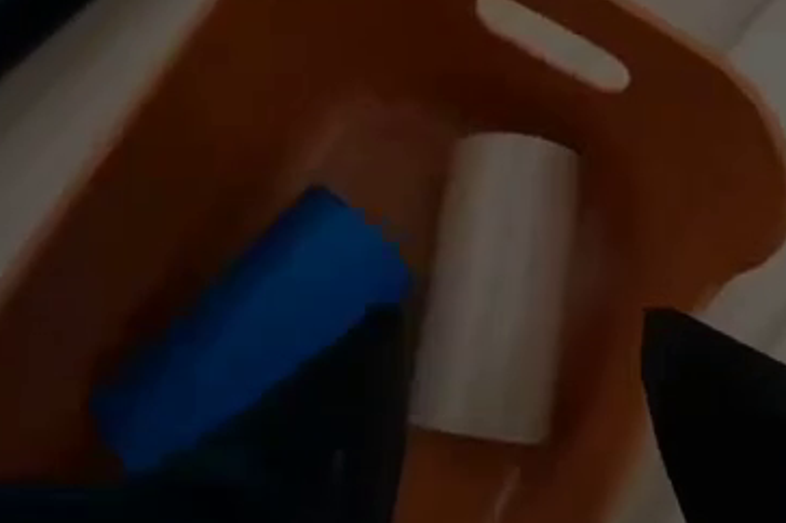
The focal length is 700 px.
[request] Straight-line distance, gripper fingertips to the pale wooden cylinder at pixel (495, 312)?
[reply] 0.021 m in a straight line.
